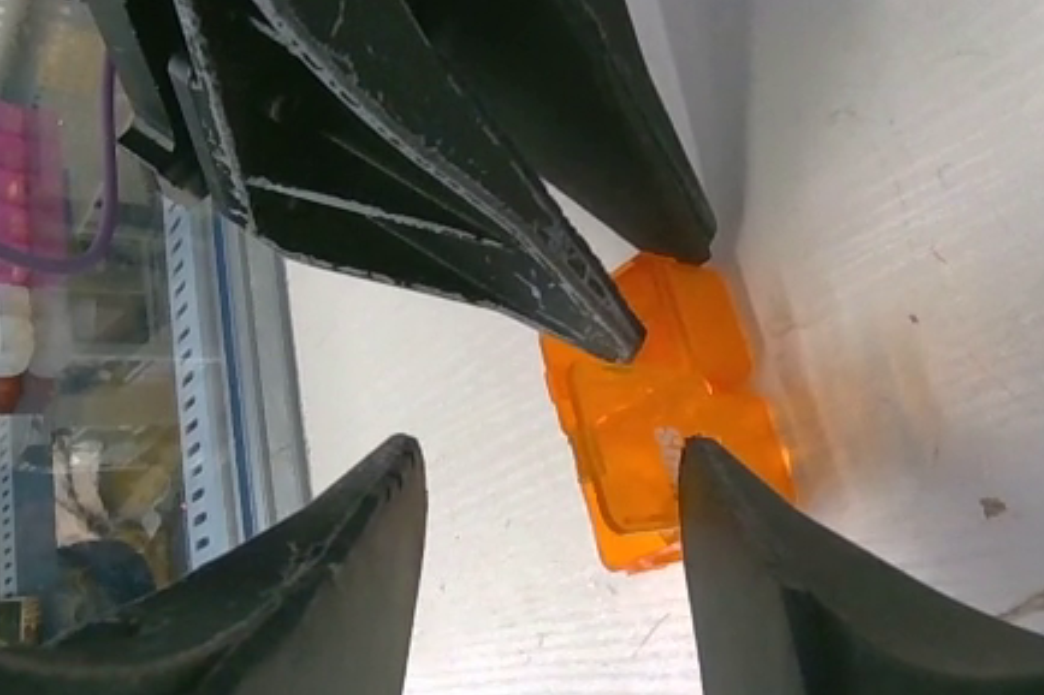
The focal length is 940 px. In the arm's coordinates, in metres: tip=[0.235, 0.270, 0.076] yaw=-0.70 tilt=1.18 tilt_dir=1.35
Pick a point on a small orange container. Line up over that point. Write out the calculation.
Small orange container: at (631, 417)
Where the gripper would land: (774, 451)
Offset right in the image ≈ -0.019 m
Offset up in the image ≈ 0.007 m
Image right, in the arm's axes = (cos(yaw), sin(yaw)) = (cos(-0.70), sin(-0.70)) = (0.765, -0.644)
Image up, in the arm's axes = (-sin(yaw), cos(yaw)) = (0.644, 0.765)
Move = offset right * image right + offset up * image up = -0.019 * (0.765, -0.644) + 0.007 * (0.644, 0.765) = (-0.010, 0.018) m
Target = tip + move = (0.235, 0.270) + (-0.010, 0.018) = (0.225, 0.288) m
Length of the move = sqrt((-0.010)^2 + 0.018^2) = 0.021 m
Lined up to begin with (within 0.02 m)? 0.021 >= 0.02, so no
